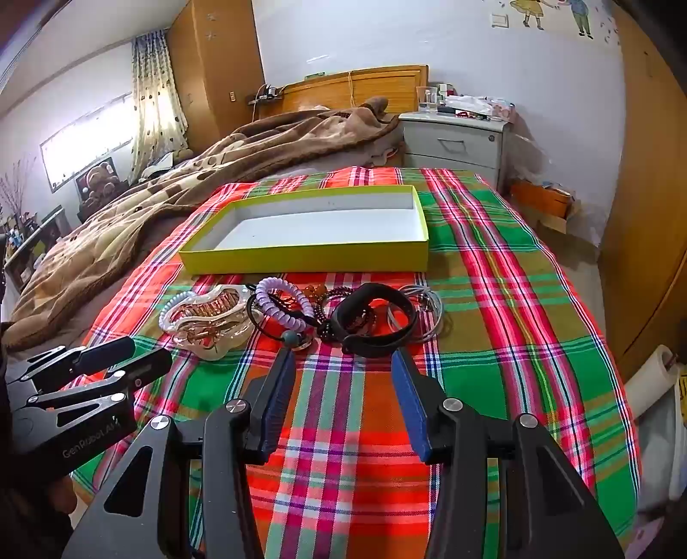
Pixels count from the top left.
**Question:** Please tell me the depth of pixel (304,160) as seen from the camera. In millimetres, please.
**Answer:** 703

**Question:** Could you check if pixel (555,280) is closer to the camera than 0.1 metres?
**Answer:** no

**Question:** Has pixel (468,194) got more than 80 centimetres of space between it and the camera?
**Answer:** no

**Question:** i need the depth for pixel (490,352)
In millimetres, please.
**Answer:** 167

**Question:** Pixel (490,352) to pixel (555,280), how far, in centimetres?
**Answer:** 13.3

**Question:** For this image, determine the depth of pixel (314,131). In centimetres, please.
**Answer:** 108.7

